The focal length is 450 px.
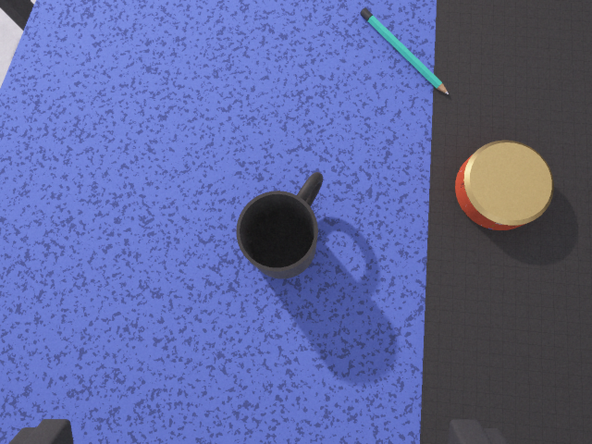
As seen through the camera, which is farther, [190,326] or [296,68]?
[296,68]

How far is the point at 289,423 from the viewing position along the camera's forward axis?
42.1 cm

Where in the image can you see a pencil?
(402,50)

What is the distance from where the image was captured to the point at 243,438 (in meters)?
0.420

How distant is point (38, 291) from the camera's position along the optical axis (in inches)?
17.80

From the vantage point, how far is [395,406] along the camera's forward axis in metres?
0.422

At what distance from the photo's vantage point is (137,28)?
0.509m

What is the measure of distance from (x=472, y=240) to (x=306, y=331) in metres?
0.189

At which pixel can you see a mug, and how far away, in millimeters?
[280,230], 454 millimeters

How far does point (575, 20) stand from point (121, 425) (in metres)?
0.636

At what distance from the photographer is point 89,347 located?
0.440 metres

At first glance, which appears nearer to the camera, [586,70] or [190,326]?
[190,326]

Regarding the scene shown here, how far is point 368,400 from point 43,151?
1.389 ft

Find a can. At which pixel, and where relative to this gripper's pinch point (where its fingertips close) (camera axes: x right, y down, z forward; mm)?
(504, 185), offset (207, -88, 316)

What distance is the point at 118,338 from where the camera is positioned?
0.441 meters

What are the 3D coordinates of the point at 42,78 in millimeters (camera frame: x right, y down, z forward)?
(-283, -160, 500)

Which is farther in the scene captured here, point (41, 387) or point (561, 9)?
point (561, 9)

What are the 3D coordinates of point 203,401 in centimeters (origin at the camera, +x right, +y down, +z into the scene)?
(-8.8, 17.1, 42.7)

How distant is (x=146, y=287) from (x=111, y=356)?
2.90 inches

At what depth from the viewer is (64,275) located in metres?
0.455
